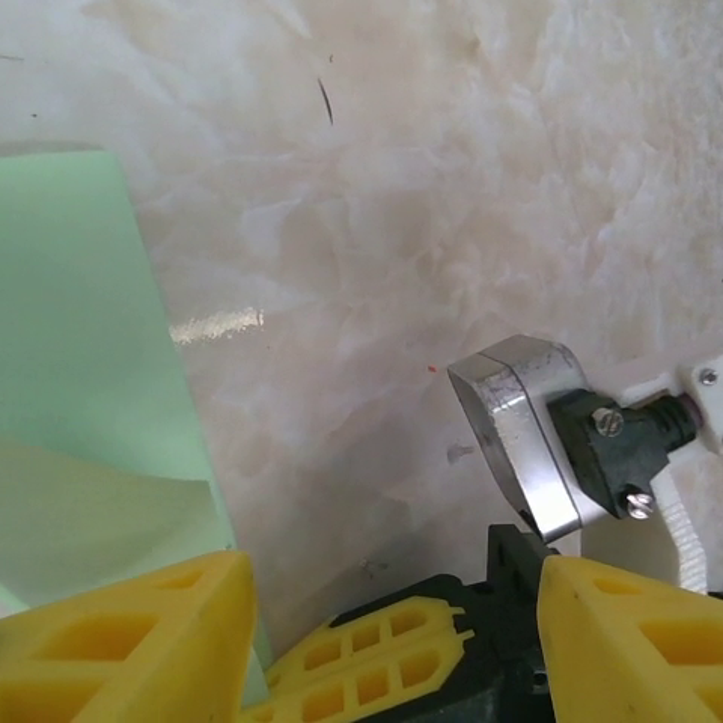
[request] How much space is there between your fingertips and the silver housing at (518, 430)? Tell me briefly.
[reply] The gap is 43 mm.
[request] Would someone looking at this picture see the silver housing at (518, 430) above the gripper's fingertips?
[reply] Yes.
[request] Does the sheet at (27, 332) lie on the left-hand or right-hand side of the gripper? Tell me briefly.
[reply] Left, that's it.
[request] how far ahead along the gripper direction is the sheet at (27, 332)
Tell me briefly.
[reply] Still 41 mm.
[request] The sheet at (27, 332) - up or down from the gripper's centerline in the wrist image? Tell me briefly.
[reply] Shift up.
